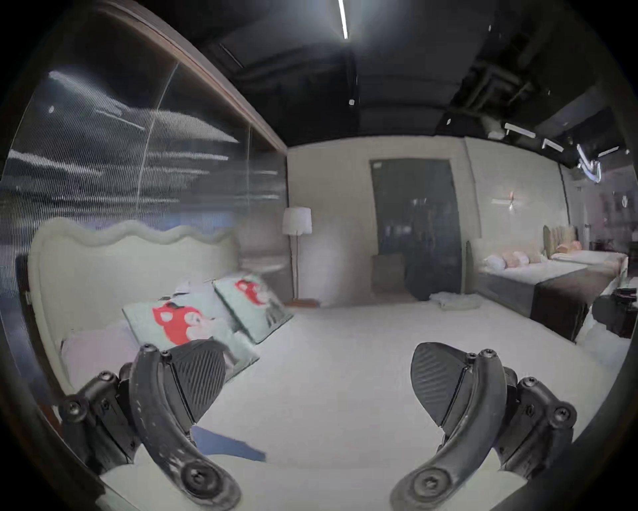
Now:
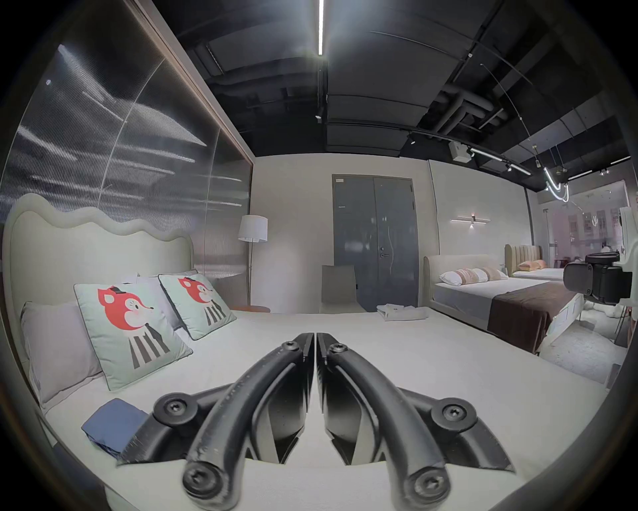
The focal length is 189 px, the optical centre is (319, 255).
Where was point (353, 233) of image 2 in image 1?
[394, 219]
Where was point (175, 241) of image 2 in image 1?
[222, 242]
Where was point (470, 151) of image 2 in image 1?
[503, 127]
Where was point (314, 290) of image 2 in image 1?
[359, 278]
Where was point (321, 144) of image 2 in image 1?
[355, 128]
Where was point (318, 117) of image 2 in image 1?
[351, 101]
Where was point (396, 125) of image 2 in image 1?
[430, 105]
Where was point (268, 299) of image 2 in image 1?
[316, 290]
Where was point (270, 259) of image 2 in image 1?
[313, 250]
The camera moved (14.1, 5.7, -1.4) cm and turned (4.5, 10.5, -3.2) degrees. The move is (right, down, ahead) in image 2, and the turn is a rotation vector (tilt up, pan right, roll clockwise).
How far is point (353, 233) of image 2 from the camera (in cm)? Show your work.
In image 1: (394, 219)
Lens distortion: small
With the camera's turn undone = (394, 219) rotated by (-4.5, -10.5, 3.2) degrees = (357, 239)
Shift in y = 239 - 233 = 6 px, too small to triangulate
Depth ≈ 296.2 cm
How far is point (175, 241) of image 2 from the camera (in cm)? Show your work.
In image 1: (222, 242)
Lens distortion: too large to triangulate
Depth ≈ 119.7 cm
